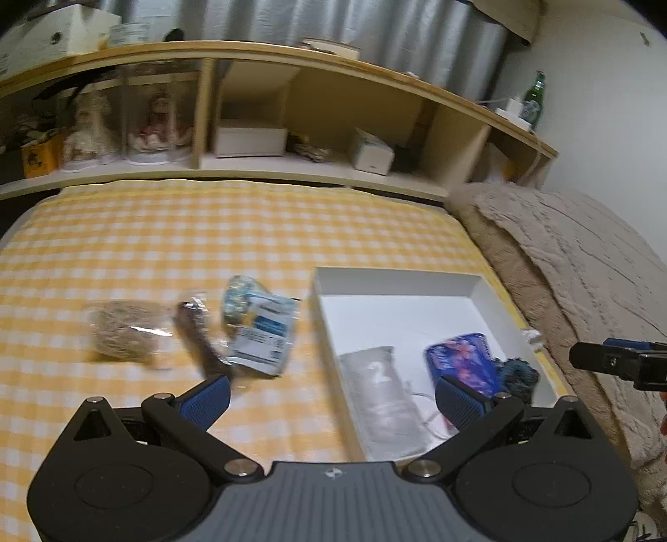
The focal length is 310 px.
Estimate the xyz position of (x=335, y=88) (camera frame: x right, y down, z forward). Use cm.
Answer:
(0.9, -61.2, 72.7)

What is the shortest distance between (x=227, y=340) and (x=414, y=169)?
0.831 meters

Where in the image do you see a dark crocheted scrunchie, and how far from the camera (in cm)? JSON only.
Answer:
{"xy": [519, 375], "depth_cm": 37.0}

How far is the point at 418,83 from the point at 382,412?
668 mm

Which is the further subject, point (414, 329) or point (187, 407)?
point (414, 329)

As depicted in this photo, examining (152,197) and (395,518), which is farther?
(152,197)

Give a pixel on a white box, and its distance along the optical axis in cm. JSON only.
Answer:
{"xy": [321, 316], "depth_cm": 38.1}

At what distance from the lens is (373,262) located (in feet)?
1.785

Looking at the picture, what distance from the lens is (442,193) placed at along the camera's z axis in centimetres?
82.2

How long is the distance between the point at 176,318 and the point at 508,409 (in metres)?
0.377

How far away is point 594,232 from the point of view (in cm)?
48.8

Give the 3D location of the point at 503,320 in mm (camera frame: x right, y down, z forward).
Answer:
(291, 27, 474)

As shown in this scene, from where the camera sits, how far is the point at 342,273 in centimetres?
44.4

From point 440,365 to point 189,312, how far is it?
32.2 cm

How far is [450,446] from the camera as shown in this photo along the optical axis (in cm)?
6.6

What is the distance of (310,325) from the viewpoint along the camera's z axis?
42.0cm

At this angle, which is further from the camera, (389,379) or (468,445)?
(389,379)

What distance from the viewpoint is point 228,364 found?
0.327 metres

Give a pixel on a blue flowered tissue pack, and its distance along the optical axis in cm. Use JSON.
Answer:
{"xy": [463, 358], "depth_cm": 36.4}

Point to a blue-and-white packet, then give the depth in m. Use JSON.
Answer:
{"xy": [262, 333], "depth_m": 0.351}

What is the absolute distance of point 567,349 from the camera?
47.7cm
